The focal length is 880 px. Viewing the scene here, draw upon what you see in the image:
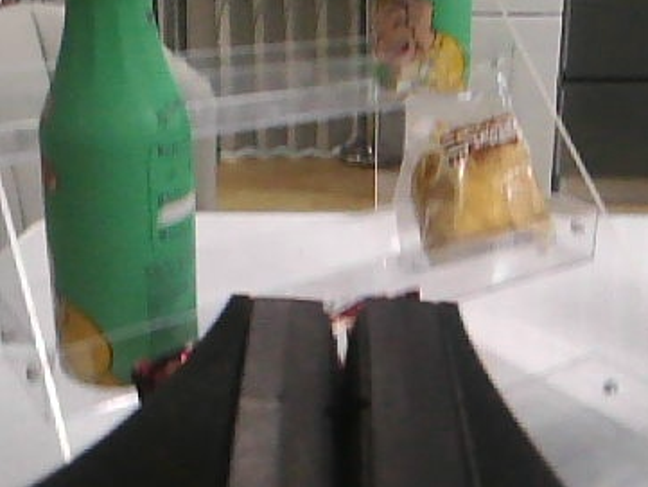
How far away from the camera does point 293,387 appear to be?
95 millimetres

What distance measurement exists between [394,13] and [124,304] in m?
0.268

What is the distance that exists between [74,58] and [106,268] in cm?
9.1

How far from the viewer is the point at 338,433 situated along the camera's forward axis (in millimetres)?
90

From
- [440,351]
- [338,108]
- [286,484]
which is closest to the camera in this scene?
[286,484]

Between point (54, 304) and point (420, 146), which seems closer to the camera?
point (54, 304)

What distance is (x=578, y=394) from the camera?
0.596m

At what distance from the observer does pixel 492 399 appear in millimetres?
94

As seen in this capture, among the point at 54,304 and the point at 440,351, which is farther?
the point at 54,304

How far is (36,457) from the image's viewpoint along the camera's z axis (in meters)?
0.533

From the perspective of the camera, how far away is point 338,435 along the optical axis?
8.9cm

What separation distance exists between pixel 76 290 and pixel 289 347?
30.8 centimetres

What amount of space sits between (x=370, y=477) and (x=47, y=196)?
33.8cm

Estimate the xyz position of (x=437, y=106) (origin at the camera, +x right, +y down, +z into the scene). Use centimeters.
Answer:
(7.1, -8.6, 54.9)

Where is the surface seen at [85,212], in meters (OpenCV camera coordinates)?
(-0.102, -0.013, 0.380)

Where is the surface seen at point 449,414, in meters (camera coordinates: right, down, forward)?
(0.013, 0.017, 0.090)

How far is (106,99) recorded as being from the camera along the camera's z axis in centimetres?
36.8

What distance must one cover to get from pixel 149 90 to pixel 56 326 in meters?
0.117

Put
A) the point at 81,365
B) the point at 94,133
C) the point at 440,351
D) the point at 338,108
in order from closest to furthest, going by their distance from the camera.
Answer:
the point at 440,351 < the point at 94,133 < the point at 81,365 < the point at 338,108

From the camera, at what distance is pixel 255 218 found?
3.049 ft

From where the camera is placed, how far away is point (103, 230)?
38.1cm

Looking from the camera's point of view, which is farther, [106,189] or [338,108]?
[338,108]
